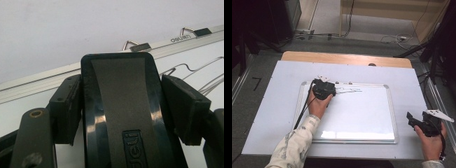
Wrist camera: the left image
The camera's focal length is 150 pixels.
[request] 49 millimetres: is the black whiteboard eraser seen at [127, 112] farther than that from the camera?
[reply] Yes
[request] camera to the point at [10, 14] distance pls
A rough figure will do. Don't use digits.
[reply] One hundred seventy millimetres
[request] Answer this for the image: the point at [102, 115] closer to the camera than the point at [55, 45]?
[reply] Yes
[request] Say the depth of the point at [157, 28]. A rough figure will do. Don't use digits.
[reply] One hundred seventy-four millimetres
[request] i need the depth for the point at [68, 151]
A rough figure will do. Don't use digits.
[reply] Ninety-six millimetres
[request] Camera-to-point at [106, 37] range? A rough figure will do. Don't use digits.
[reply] One hundred sixty-two millimetres
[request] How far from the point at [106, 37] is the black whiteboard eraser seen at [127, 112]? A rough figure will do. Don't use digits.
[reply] One hundred six millimetres
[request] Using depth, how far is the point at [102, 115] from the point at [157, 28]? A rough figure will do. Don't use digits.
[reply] One hundred thirty-seven millimetres
